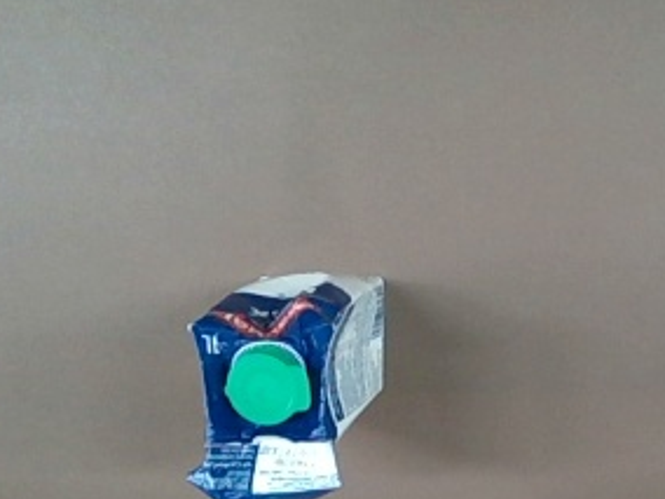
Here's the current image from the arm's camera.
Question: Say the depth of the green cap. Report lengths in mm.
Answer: About 366 mm from the camera.

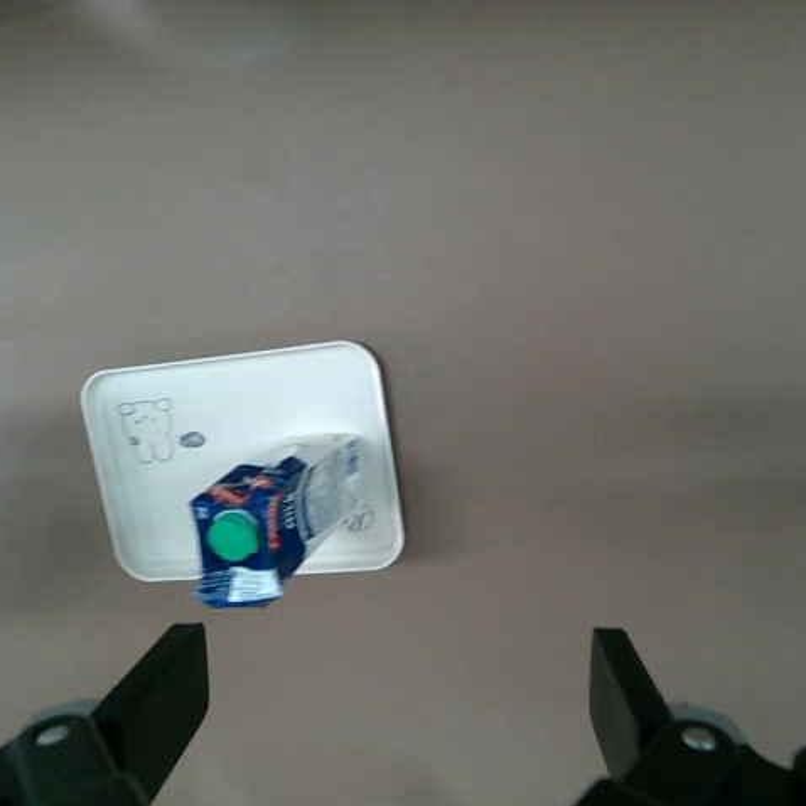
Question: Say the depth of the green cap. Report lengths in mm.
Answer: About 440 mm from the camera.

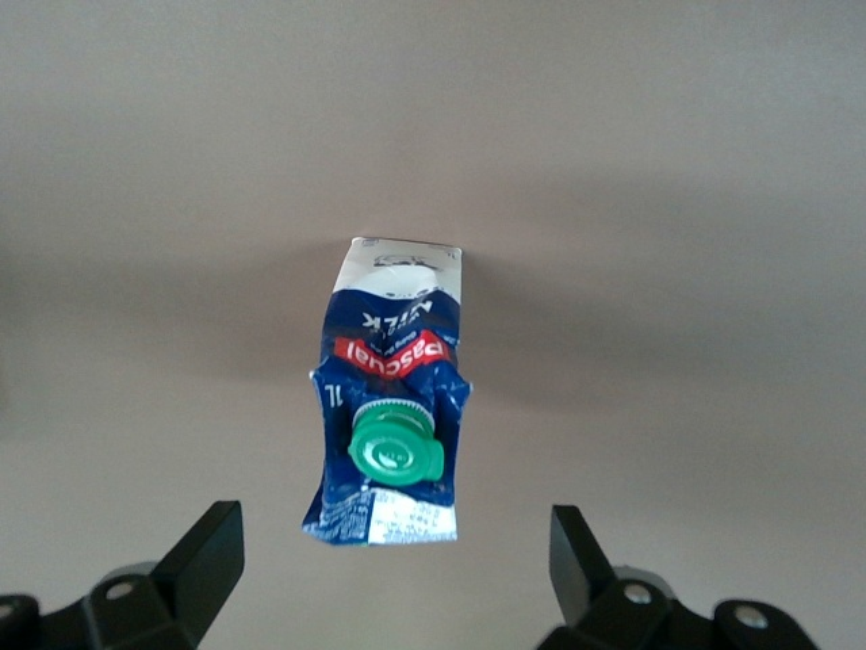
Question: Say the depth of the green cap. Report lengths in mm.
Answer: About 194 mm from the camera.

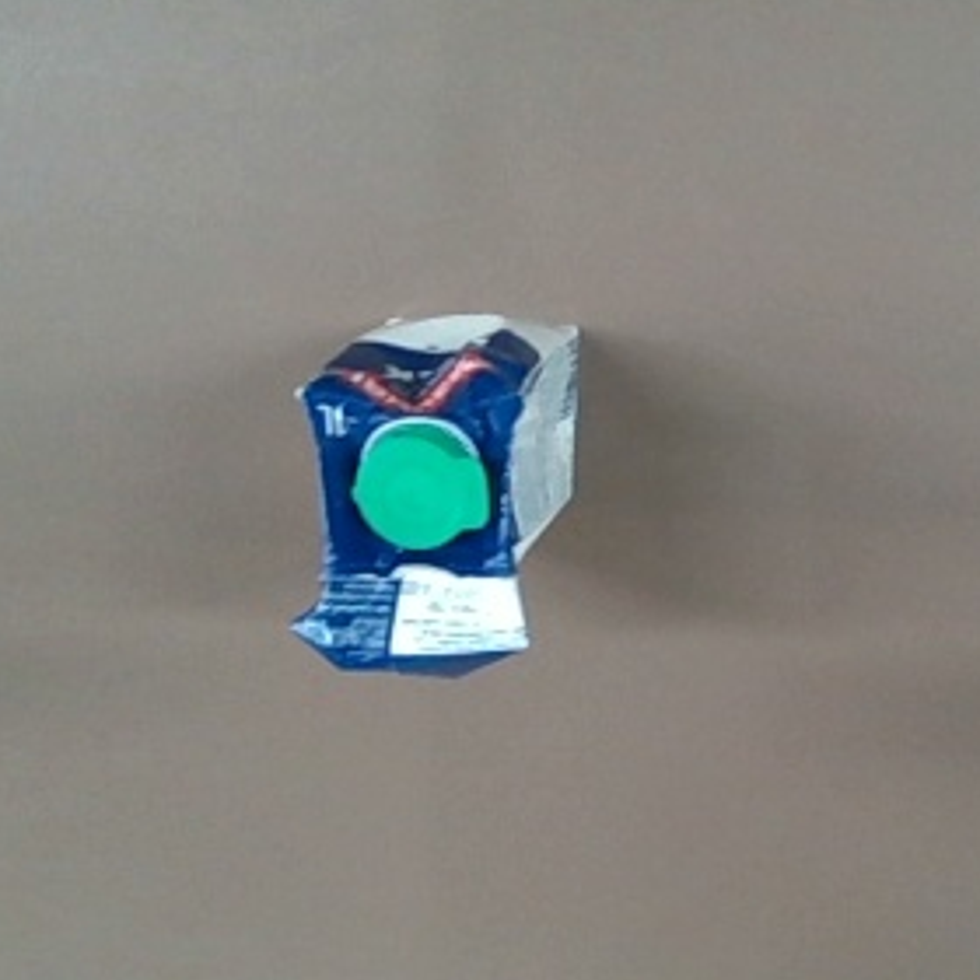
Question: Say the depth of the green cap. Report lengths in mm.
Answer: About 350 mm from the camera.

